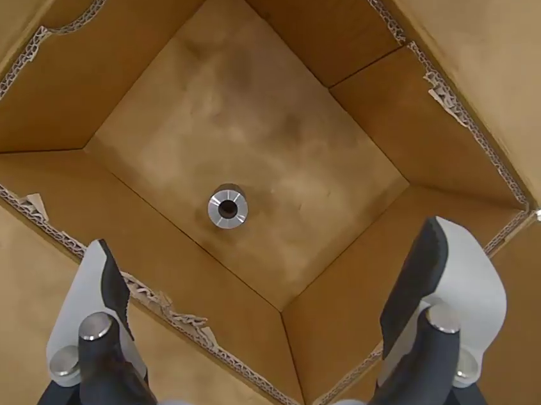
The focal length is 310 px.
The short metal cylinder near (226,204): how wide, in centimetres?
3.8 centimetres
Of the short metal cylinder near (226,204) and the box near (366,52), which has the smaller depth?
the box
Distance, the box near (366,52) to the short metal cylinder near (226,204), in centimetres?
17.8 centimetres
